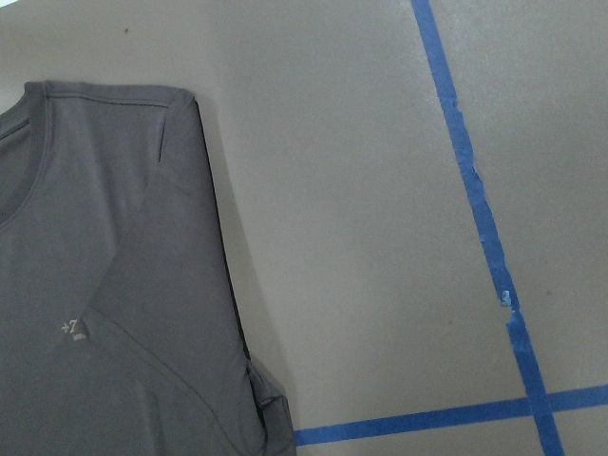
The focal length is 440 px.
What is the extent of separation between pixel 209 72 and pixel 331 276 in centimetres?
17.5

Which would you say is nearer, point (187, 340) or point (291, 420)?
point (291, 420)

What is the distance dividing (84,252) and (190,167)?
115 millimetres

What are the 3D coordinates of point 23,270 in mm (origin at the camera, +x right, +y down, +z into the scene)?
(-237, 37, 368)

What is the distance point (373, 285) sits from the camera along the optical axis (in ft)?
0.901

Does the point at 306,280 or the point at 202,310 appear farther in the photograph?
the point at 202,310

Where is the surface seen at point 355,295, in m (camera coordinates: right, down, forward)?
(0.032, 0.044, 0.278)

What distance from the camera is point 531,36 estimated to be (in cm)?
25.5

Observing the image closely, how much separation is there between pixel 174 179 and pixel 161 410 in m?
0.168

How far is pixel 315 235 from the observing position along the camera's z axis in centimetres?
28.9

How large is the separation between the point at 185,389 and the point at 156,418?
3.2 centimetres

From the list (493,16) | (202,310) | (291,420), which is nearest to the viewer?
(493,16)

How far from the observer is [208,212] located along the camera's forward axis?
31.4 centimetres

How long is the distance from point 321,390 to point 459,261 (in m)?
0.119

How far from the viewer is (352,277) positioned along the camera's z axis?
27.9 centimetres

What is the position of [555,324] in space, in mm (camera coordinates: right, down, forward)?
(137, 54, 240)

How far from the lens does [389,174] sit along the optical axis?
27.6 cm

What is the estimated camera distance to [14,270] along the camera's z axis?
37.1 cm

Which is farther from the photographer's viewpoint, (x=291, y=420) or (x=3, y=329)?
(x=3, y=329)

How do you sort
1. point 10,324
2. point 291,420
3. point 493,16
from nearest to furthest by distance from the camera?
point 493,16, point 291,420, point 10,324

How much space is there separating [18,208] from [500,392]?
393 mm

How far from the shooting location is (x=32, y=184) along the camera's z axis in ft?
1.220

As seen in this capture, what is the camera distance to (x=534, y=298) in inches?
9.63
